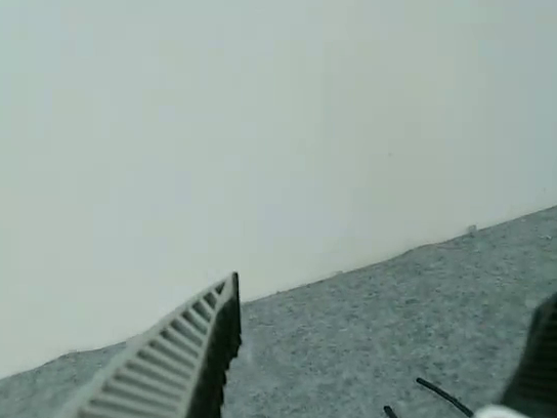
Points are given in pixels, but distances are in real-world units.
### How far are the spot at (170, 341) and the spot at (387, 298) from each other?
409 mm or so.

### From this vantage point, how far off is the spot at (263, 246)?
It's about 512 mm away.

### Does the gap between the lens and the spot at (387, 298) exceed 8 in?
Yes

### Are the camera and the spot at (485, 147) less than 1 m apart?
Yes

